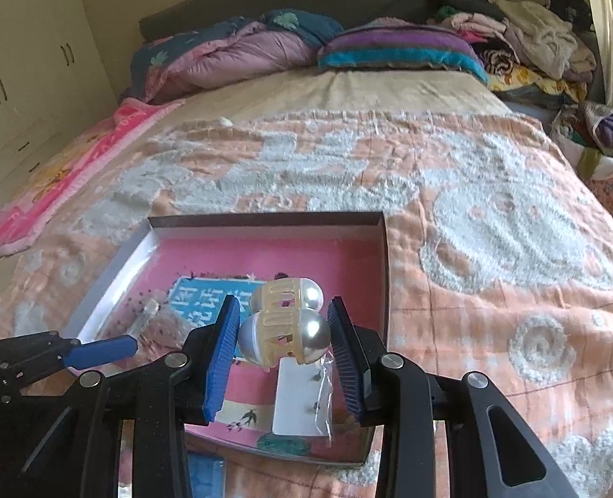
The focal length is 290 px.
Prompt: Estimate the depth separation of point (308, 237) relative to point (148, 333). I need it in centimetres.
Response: 8.1 centimeters

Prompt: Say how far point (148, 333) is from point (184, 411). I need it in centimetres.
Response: 20.7 centimeters

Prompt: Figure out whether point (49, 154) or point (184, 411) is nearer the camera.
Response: point (184, 411)

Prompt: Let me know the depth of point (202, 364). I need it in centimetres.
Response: 7.6 centimeters

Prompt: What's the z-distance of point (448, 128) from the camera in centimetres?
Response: 47.6 centimeters

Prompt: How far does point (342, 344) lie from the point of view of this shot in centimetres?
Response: 9.6 centimeters

